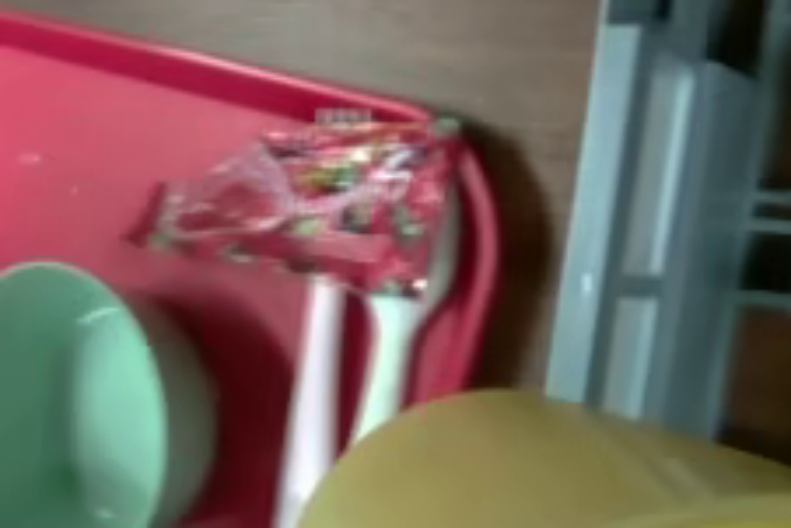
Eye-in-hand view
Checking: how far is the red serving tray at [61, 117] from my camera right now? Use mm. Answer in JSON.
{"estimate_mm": 464}

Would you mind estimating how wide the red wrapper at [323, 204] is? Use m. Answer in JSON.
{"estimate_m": 0.047}

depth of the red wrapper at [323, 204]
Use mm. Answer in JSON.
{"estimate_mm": 380}

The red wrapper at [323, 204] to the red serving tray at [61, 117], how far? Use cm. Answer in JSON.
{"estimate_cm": 14.2}

